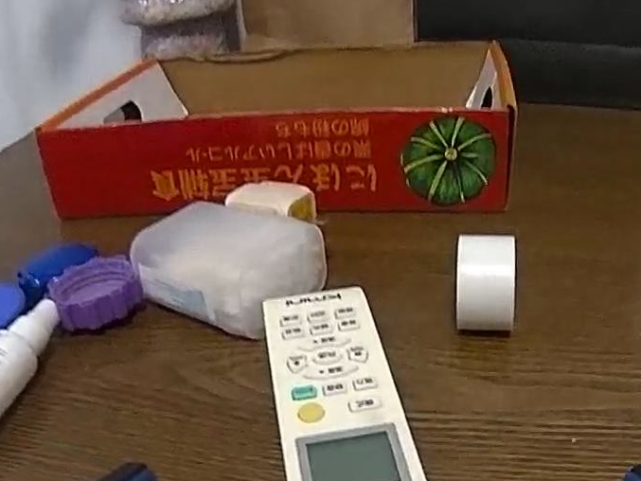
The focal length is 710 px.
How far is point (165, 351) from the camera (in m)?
0.327
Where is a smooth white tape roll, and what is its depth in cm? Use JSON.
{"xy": [487, 258], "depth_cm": 30.8}
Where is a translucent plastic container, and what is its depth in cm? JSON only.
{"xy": [208, 263], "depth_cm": 32.5}
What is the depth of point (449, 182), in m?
0.436
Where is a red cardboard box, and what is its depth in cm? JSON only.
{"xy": [414, 126], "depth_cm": 41.7}
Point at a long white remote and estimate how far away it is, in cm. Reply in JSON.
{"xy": [345, 434], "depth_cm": 25.3}
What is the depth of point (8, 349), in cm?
28.8
